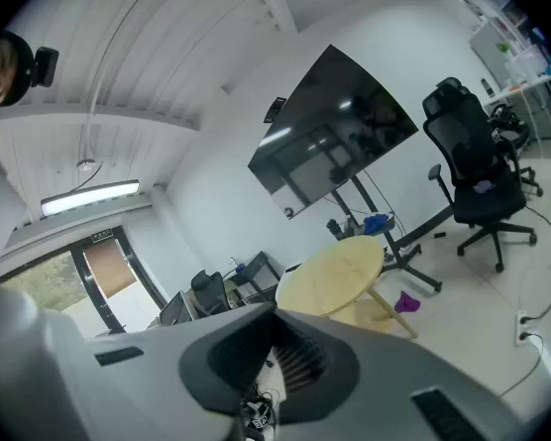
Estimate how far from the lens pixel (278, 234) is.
1699 mm

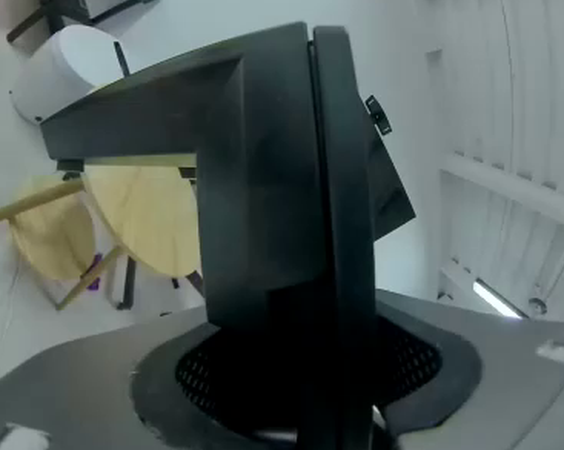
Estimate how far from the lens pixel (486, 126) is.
1402 mm

